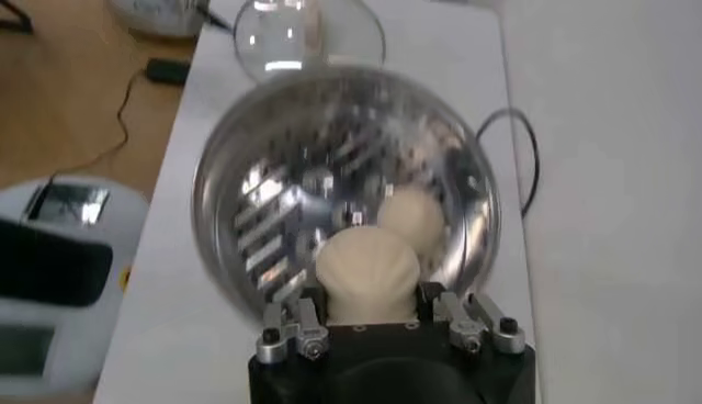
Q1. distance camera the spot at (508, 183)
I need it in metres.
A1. 0.636 metres or so.

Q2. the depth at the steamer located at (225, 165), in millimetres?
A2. Its depth is about 380 millimetres.

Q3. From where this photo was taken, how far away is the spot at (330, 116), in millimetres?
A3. It's roughly 453 millimetres from the lens.

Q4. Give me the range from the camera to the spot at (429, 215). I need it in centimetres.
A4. Close to 38.3 centimetres.

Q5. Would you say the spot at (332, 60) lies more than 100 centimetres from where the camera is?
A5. No.

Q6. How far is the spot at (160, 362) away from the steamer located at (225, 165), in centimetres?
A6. I get 28.4 centimetres.

